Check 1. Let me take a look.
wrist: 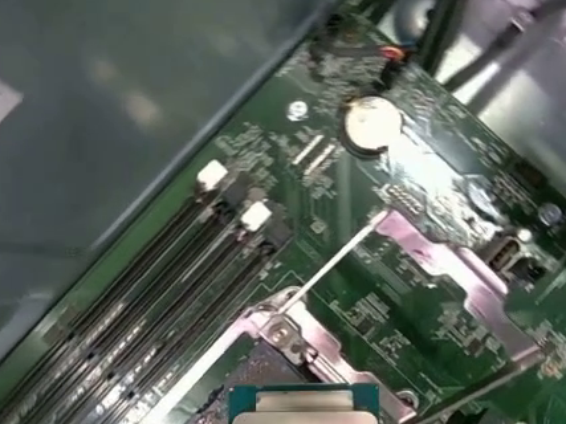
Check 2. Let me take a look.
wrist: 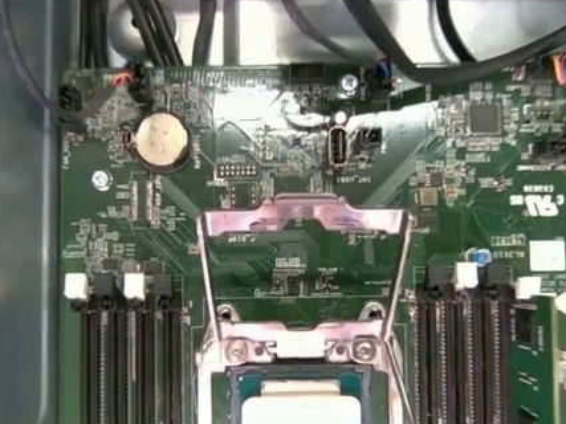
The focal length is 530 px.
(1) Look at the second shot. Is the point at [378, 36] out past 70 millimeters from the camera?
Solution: yes
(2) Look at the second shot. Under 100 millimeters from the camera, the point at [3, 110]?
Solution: no
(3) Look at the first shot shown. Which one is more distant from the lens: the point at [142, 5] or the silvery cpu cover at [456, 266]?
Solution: The silvery cpu cover at [456, 266] is further.
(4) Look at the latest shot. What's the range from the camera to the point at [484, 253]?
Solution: The point at [484, 253] sits about 192 millimeters away.
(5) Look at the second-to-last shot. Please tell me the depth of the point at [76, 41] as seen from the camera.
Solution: 97 millimeters from the camera.
